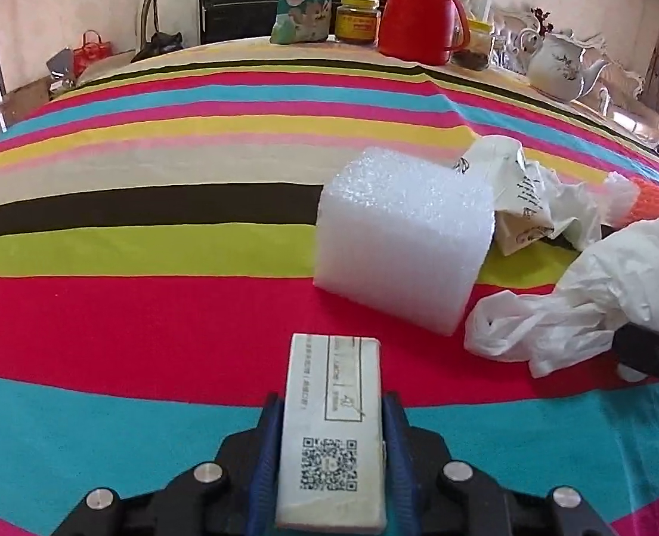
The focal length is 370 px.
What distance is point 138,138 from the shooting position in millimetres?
286

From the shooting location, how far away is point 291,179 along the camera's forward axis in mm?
239

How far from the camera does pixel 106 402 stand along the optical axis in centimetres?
11.9

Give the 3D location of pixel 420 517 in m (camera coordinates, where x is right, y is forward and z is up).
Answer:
(0.019, 0.060, -0.050)

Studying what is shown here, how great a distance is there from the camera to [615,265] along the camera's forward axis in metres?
0.13

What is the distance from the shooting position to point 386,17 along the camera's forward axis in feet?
1.84

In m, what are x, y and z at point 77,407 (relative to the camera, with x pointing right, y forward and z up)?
(-0.102, 0.115, -0.053)

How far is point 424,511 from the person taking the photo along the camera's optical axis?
6.1 cm

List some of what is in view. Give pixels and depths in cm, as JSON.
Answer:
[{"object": "QR code", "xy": [329, 465], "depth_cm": 9.5}]

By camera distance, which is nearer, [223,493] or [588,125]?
[223,493]

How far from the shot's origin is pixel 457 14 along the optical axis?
1.741ft

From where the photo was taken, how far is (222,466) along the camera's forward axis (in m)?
0.07

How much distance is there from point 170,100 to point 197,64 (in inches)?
7.58

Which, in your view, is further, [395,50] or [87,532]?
[395,50]

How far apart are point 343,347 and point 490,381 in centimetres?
6.9

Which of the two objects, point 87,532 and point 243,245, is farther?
point 243,245

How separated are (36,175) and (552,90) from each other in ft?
2.75

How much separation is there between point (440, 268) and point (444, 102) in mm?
347
